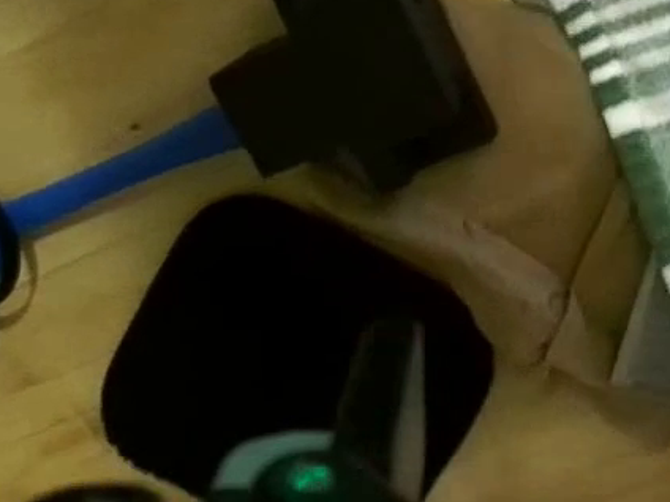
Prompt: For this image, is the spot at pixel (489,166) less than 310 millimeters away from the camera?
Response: no

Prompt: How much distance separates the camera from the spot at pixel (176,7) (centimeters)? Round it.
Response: 49

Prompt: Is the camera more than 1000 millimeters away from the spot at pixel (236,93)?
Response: no

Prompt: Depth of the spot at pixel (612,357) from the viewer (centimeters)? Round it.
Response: 49

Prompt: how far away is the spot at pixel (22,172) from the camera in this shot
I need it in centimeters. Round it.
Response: 54

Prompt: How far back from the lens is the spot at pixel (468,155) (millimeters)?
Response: 481

